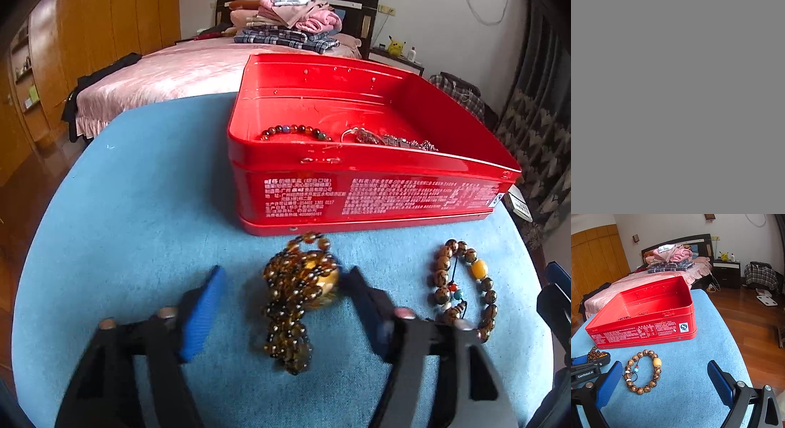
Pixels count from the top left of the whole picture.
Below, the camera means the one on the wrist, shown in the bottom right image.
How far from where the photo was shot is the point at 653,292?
37.8cm

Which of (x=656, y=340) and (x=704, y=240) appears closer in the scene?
(x=656, y=340)

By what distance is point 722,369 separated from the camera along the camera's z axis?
14.1 cm

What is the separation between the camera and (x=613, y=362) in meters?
0.182

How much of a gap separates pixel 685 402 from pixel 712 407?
1.43 inches

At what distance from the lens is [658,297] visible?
1.279ft

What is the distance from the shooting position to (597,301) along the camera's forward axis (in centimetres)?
89.2

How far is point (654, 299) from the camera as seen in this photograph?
0.391m

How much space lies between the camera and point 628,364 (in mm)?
165

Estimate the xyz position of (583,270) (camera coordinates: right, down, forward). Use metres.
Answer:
(-2.498, -1.478, 1.950)

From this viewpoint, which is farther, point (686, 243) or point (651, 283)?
point (686, 243)

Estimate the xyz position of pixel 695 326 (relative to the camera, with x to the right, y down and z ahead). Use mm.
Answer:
(32, 9, 199)

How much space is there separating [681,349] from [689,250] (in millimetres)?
1430

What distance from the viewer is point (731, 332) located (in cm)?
90.0

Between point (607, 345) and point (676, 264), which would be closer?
point (607, 345)

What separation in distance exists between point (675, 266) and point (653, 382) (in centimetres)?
131.5

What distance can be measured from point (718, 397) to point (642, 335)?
0.532 ft
